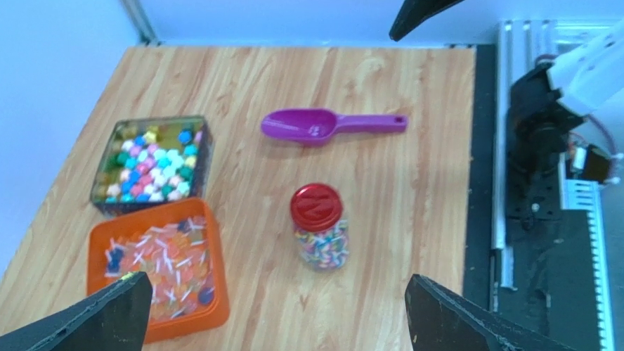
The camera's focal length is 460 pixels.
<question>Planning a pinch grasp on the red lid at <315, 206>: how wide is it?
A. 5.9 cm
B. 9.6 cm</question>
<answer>A</answer>
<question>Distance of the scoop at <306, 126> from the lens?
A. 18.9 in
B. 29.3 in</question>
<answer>B</answer>
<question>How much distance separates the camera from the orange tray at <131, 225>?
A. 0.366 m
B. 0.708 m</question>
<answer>B</answer>
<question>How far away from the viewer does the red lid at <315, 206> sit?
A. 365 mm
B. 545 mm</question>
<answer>B</answer>
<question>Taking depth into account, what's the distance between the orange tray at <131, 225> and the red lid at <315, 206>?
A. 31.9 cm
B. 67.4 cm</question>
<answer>A</answer>
